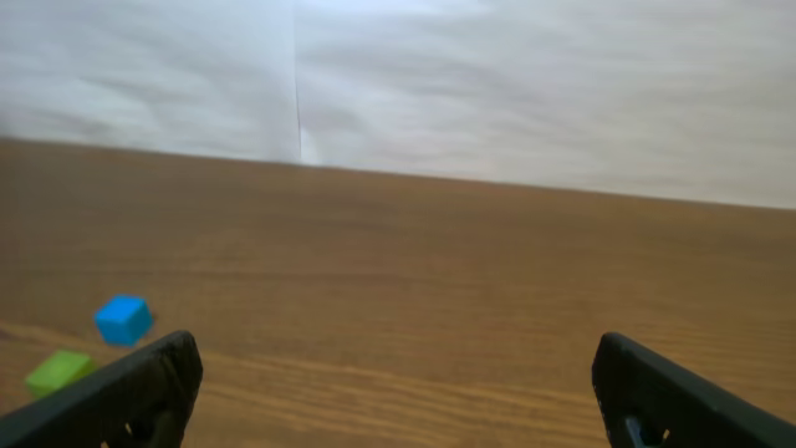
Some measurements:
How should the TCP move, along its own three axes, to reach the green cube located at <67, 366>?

left 224 mm, down 137 mm and forward 118 mm

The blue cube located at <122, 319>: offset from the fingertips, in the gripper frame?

left 219 mm, down 140 mm and forward 169 mm

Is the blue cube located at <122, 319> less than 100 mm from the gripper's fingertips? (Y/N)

N

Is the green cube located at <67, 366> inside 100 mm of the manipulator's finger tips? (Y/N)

N

